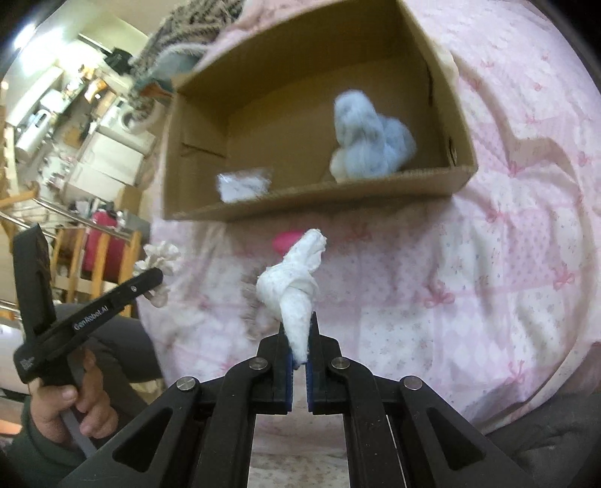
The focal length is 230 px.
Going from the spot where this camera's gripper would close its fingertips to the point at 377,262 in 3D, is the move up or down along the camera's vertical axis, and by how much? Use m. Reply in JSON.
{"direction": "up", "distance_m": 0.034}

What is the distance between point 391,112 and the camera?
0.19 m

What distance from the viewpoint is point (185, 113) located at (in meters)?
0.23

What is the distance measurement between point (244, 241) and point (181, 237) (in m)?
0.14

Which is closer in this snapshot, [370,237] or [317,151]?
[370,237]

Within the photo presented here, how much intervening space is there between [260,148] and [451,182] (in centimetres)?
23.3

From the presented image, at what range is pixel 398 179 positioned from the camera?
4.58 inches

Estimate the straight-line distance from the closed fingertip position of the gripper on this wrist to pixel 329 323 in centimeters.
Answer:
6.8

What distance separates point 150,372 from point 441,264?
446 mm

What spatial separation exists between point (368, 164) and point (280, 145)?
0.15 m

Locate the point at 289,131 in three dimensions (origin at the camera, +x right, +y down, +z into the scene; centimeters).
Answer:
(-1.1, -15.5, 24.8)

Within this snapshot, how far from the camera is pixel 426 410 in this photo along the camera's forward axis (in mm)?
53

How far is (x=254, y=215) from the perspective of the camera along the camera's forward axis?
259 mm

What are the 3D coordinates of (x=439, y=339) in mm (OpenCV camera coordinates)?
(98, 55, 133)

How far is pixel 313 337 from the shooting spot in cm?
9.7

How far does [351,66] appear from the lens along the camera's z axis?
0.20 m

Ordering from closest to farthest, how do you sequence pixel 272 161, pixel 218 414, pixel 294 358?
pixel 218 414, pixel 294 358, pixel 272 161

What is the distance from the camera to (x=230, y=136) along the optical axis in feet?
0.97

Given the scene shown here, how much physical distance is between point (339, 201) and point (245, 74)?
0.661 feet

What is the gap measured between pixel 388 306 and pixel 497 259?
0.321 feet

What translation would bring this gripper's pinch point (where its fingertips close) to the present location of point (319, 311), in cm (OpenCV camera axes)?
(1.7, 0.9, 7.0)

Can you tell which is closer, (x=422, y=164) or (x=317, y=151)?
(x=422, y=164)

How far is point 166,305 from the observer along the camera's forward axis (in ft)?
1.03

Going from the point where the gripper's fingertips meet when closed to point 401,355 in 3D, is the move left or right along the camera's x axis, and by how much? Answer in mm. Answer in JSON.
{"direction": "right", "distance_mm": 72}

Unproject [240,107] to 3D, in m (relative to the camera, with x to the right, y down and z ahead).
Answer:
(-0.088, -0.228, 0.284)

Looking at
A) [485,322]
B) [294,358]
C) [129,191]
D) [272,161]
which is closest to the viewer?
[294,358]

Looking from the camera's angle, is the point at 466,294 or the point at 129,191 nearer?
the point at 466,294
